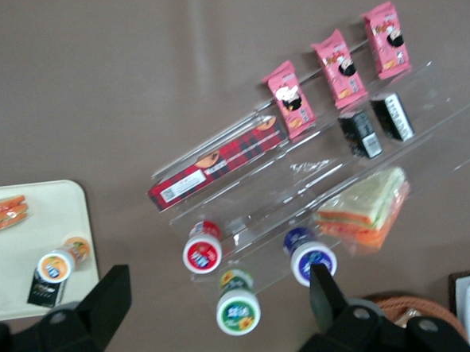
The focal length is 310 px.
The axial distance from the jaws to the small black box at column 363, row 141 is 0.31 m.
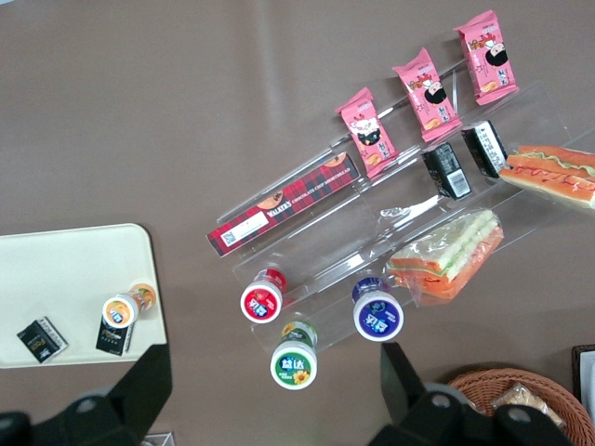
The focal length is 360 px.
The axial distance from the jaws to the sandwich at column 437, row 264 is 0.20 m.
